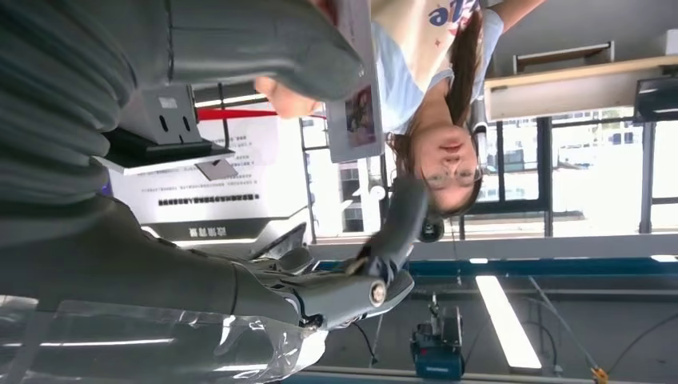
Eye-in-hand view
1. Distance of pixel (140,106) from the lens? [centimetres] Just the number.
94.8
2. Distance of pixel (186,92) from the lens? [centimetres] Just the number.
110.1
